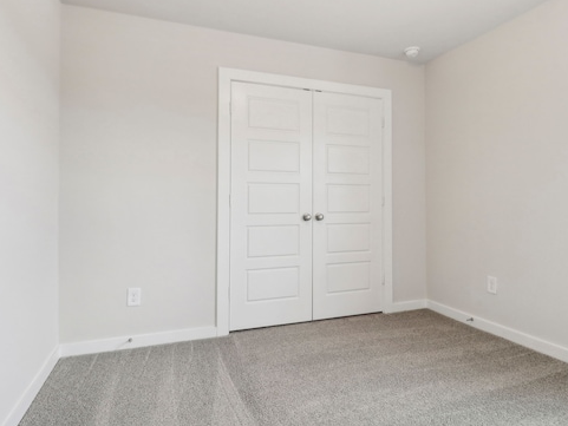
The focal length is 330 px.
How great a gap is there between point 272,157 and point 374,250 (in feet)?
4.30

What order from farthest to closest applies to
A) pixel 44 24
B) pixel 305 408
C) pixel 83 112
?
pixel 83 112 > pixel 44 24 > pixel 305 408

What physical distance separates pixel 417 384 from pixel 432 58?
283 centimetres

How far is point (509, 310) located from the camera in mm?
2448

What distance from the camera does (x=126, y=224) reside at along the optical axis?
8.17ft

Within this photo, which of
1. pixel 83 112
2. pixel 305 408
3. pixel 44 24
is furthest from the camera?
pixel 83 112

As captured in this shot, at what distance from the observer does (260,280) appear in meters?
2.80

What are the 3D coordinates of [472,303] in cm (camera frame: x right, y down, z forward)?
(162, 77, 276)

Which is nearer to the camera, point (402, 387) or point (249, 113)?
point (402, 387)

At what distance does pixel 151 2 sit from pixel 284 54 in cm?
105

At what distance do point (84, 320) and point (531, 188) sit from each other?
10.8ft

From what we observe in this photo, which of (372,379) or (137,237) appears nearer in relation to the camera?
(372,379)

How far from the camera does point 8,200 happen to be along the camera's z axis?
159 cm

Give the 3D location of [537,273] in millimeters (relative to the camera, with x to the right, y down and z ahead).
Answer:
(1792, 423, 2243)

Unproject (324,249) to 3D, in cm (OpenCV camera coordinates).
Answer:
(37, 32, 297)

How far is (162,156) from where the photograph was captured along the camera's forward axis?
8.34 feet

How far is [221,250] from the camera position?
8.75 feet

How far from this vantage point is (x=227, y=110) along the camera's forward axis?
2.65m

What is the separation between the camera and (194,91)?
2601 mm

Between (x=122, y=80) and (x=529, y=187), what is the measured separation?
305 cm

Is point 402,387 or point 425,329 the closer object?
point 402,387

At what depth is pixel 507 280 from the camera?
246 cm

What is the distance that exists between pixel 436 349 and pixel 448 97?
2.19 metres
